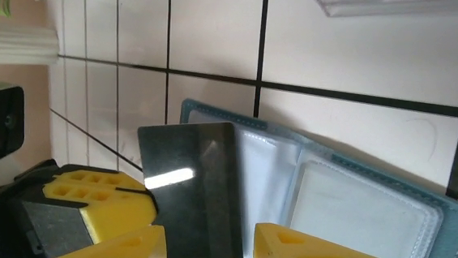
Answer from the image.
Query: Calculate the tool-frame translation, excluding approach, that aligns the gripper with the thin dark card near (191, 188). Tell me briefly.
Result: The gripper should go 0.3 inches left and 1.5 inches down.
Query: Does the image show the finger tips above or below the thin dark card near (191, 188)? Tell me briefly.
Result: In the image, the finger tips are below the thin dark card near (191, 188).
